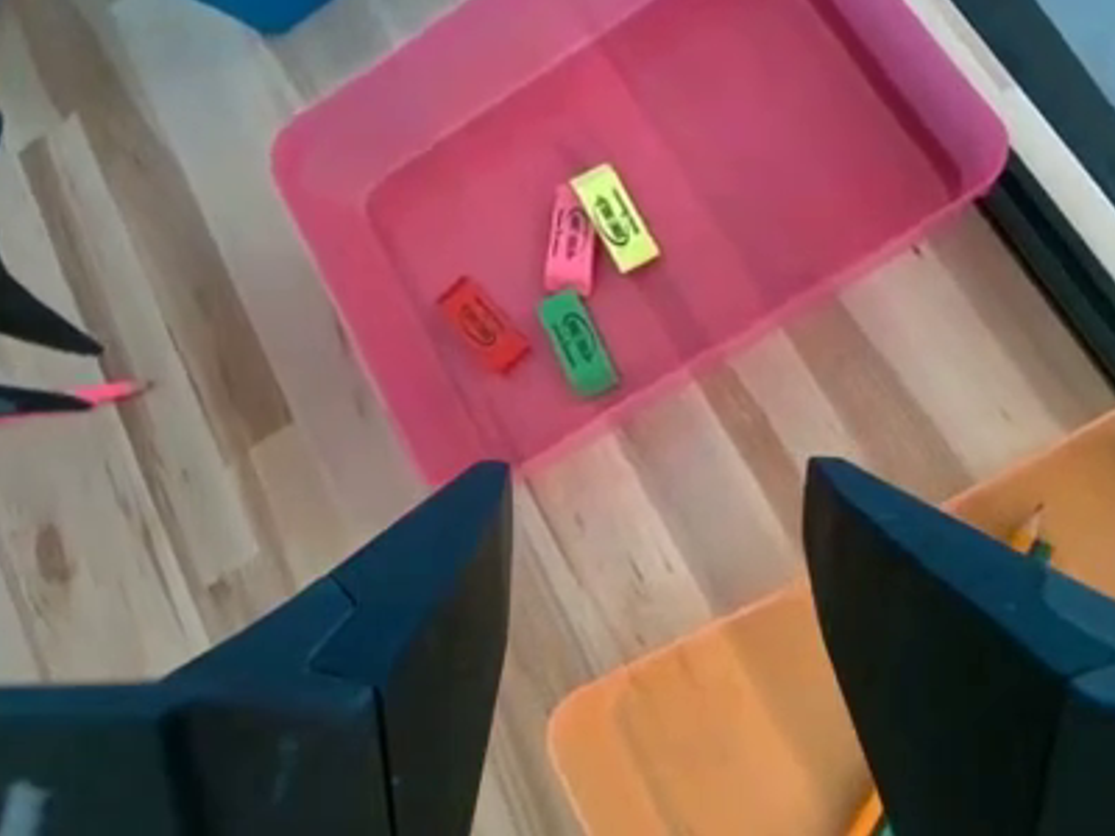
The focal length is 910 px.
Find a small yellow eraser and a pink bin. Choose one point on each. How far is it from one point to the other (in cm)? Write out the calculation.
Small yellow eraser: pixel (600, 188), depth ≈ 41.1 cm
Pink bin: pixel (698, 48), depth ≈ 42.6 cm
Difference across the image ≈ 8.3 cm
Depth difference = 42.6 − 41.1 = 1.5 cm
Straight-line distance = √(difference across the image² + depth difference²) = √(8.3² + 1.5²) = 8.4 cm
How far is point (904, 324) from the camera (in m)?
0.384
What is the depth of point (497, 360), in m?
0.419
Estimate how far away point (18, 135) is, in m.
0.516
